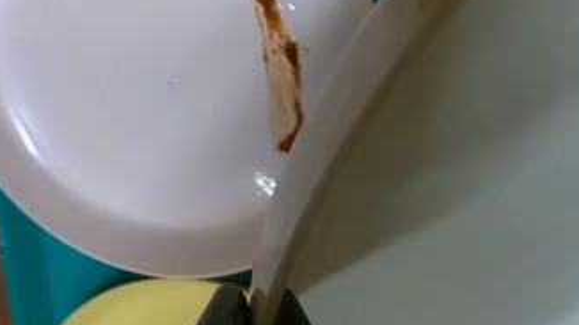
Say the depth of the surface at (71, 132).

The depth is 0.26 meters.

What's the depth of the surface at (228, 50) in this frame?

0.23 meters from the camera.

Tell me by how much the surface at (134, 63) is farther from the camera than the surface at (405, 224).

The surface at (134, 63) is 0.14 meters farther back.

Which is closest to the camera between the surface at (382, 158) and the surface at (11, 121)?

The surface at (382, 158) is the nearer one.

From the surface at (228, 50), how far is the surface at (405, 224)?

Roughly 0.15 meters in a straight line.

What's the z-distance of the surface at (2, 114) from the camera?

0.25 meters from the camera.

distance the surface at (382, 158) and the surface at (2, 114)

Around 0.21 meters, point to point.

